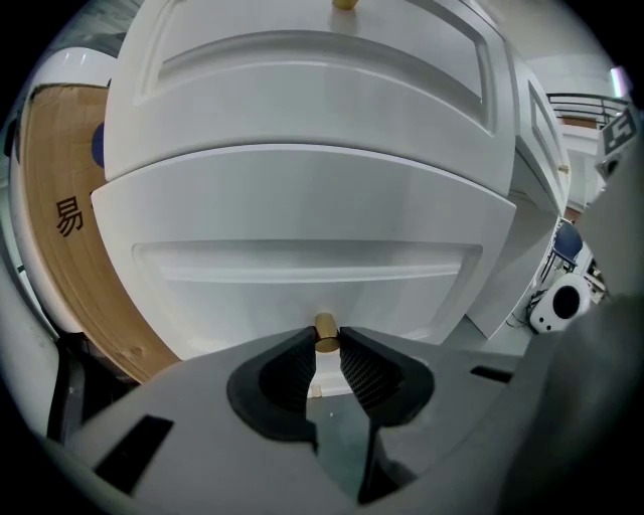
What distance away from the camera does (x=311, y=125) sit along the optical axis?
6.6 cm

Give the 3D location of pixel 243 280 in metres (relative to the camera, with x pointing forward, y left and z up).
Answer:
(0.115, 0.066, -0.019)

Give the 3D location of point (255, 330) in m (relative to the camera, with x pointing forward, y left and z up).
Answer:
(0.132, 0.067, -0.072)

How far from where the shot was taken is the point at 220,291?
118 mm

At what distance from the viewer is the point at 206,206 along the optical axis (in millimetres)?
96

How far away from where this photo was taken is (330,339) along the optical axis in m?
0.106

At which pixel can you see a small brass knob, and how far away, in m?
[325, 327], 0.114 m

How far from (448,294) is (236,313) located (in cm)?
22.0

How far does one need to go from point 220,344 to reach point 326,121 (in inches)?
8.65

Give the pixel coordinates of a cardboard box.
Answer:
[60, 232]

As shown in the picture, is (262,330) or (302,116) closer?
(302,116)

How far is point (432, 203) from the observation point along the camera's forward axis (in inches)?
4.46

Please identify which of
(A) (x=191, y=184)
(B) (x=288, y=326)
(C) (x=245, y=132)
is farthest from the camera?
(B) (x=288, y=326)

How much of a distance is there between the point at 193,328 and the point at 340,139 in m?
0.225

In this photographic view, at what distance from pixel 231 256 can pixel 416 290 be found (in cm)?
17.0

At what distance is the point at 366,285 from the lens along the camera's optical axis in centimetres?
12.5

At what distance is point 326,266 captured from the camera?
0.393 ft

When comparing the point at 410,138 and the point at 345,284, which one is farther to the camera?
the point at 345,284

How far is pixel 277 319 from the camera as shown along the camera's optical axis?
0.421 feet
